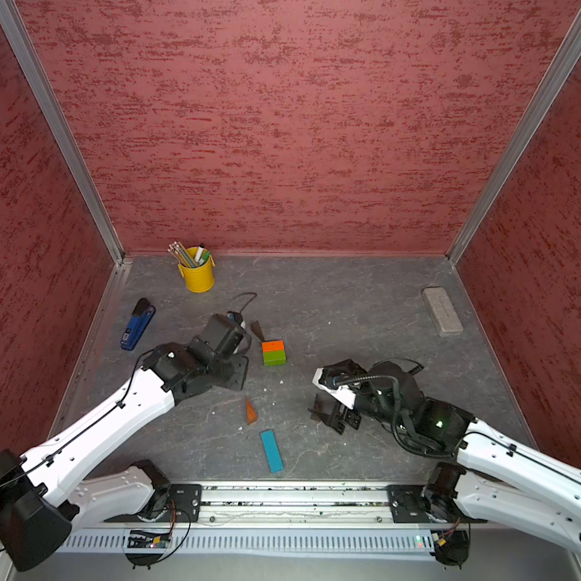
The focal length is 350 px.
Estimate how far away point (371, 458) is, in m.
0.822
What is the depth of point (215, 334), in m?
0.571
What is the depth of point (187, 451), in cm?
82.7
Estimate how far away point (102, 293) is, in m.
1.186
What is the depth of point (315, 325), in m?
1.056
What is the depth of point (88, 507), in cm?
49.3
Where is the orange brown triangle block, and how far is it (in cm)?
(252, 415), 85.1 cm
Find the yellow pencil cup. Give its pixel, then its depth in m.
(199, 278), 1.099 m
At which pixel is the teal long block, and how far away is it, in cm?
(269, 439), 83.4 cm
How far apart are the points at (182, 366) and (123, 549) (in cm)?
48.7
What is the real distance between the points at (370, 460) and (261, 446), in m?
0.256
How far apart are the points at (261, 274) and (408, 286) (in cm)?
48.9
